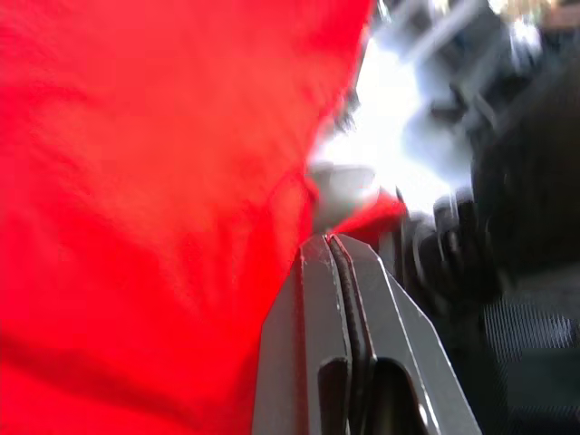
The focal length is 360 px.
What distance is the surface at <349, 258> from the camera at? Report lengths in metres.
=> 0.076 m
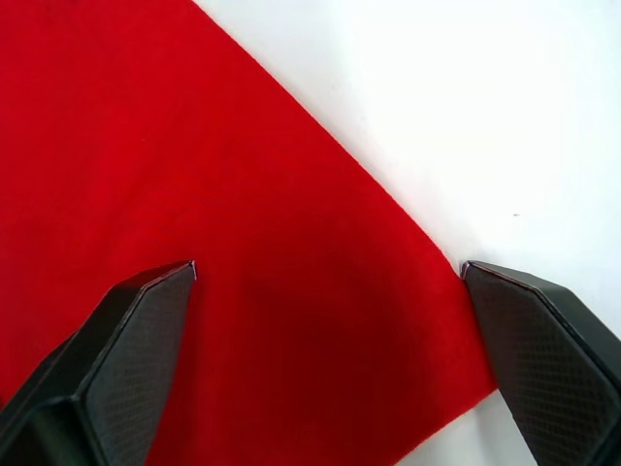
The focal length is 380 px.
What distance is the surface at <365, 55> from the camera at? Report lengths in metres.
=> 0.106 m
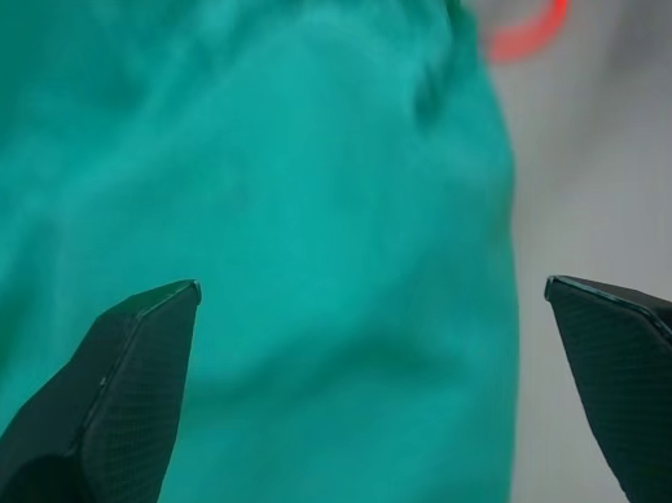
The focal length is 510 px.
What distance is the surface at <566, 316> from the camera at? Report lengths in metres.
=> 0.099 m
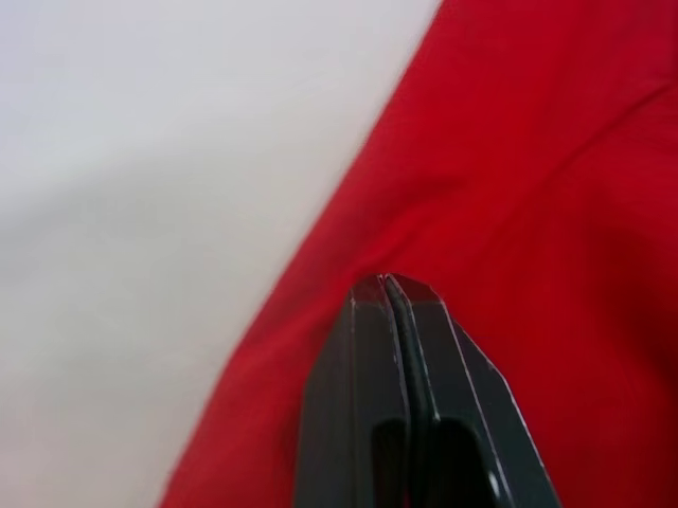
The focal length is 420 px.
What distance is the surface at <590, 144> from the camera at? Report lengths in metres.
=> 0.106 m
